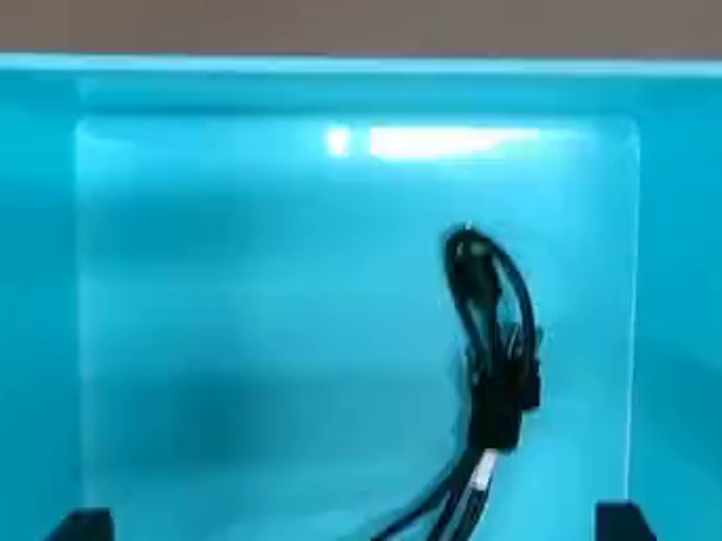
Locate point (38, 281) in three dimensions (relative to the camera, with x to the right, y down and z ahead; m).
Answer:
(-0.114, 0.003, 0.296)

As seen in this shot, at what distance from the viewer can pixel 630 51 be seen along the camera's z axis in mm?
304

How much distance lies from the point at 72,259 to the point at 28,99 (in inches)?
2.95

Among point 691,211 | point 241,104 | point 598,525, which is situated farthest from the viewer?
point 241,104

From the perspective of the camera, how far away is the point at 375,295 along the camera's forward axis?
12.73 inches

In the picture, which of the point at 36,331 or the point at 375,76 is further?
the point at 36,331

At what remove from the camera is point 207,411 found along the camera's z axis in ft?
1.09

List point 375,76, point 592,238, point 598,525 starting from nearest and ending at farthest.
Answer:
point 598,525, point 375,76, point 592,238

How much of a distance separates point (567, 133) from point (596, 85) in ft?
0.27

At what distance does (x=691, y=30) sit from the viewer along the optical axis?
302 mm

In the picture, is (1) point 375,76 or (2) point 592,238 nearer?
(1) point 375,76

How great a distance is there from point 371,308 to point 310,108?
3.21 inches

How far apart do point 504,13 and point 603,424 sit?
168 mm

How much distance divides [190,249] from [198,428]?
72 mm

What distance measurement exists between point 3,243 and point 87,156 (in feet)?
0.19

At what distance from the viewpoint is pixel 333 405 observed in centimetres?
33.1

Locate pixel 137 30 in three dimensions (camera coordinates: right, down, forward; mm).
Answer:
(-84, -91, 307)

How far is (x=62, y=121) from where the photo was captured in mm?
304

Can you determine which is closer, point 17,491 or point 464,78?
point 464,78

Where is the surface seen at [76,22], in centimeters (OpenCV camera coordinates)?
(-10.7, -9.4, 30.7)

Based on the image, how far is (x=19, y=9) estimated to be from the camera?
1.006ft

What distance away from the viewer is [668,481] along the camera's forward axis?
29.4 cm

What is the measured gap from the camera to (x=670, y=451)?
0.29 metres
